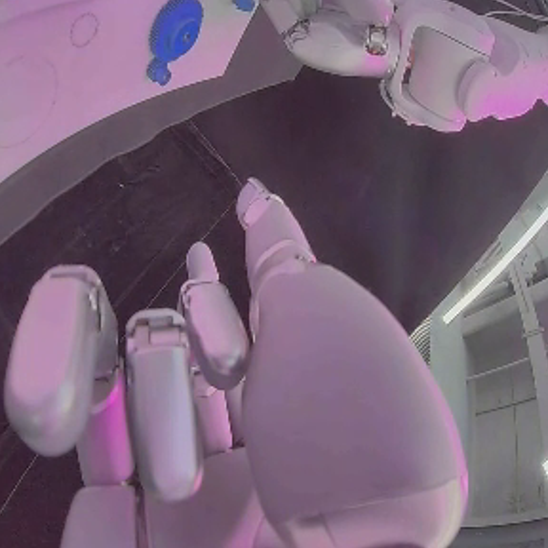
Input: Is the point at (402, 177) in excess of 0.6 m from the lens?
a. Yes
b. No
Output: a.
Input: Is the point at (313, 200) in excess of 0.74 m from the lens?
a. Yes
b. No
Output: a.
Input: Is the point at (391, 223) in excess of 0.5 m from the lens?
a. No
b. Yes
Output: b.
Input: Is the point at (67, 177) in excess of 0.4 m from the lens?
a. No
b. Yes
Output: a.
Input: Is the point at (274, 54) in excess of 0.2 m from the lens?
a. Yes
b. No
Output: a.
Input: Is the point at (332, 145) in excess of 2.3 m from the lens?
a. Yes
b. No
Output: b.
